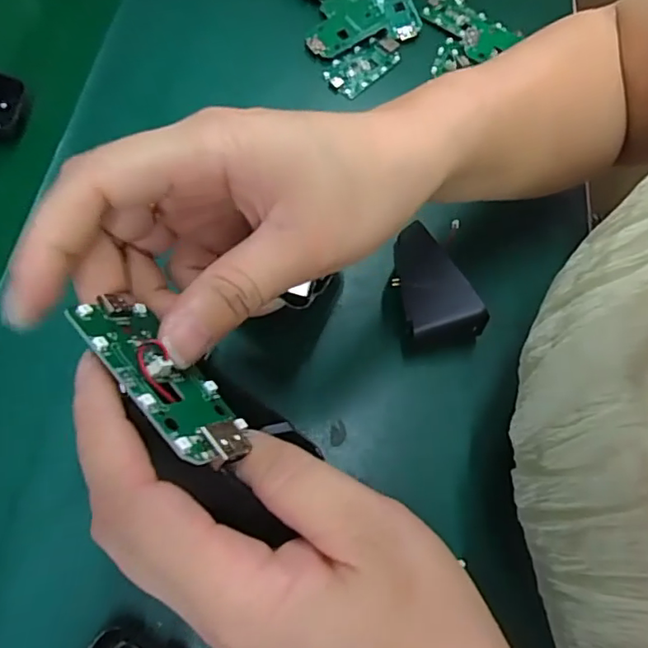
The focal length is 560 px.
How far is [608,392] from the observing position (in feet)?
0.58

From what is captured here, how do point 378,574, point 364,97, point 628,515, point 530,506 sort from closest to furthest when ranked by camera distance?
1. point 378,574
2. point 628,515
3. point 530,506
4. point 364,97

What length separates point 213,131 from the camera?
158 mm

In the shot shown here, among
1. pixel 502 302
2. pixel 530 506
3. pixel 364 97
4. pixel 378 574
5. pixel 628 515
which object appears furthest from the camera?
pixel 364 97

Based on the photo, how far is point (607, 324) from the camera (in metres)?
0.18

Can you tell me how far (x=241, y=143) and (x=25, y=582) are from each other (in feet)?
0.73

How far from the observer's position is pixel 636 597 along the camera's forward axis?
155 millimetres

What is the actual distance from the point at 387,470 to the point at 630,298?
172 mm

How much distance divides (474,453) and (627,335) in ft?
0.51

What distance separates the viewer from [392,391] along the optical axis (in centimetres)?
32.3

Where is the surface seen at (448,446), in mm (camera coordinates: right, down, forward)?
(70, 69, 313)

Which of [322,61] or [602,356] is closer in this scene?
[602,356]

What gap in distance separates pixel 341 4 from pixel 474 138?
0.28 m

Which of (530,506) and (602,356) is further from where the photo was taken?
(530,506)

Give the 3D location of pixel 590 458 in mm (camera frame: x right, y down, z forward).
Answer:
(85, 43, 177)

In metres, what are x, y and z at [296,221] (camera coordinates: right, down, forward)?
(-0.008, -0.031, 0.168)

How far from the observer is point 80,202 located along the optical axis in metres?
0.15

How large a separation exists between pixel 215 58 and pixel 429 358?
261 mm

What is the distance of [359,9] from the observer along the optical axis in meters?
0.41

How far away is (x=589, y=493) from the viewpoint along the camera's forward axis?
176mm

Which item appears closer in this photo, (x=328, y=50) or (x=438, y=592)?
(x=438, y=592)

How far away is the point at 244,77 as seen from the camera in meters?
0.40

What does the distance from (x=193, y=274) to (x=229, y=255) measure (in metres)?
0.04
